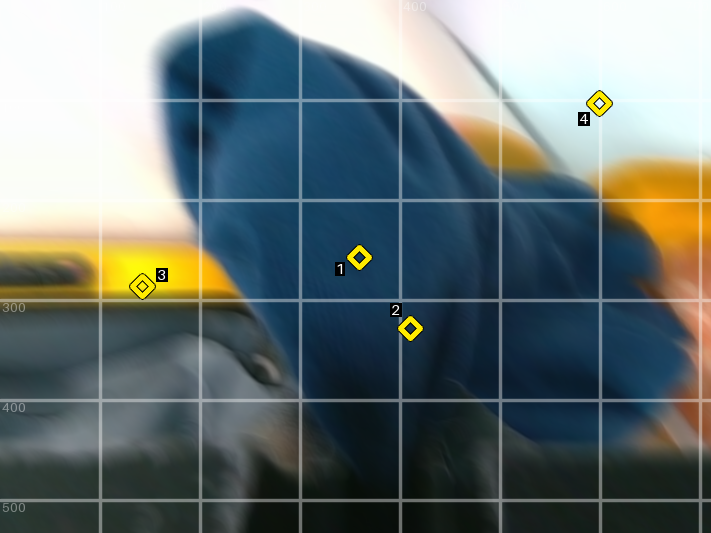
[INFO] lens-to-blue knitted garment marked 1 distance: 0.086 m
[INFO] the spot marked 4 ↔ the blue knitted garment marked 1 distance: 0.441 m
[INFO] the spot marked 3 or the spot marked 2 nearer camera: The spot marked 2
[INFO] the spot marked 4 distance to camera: 0.451 m
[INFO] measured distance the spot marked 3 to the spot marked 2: 0.441 m
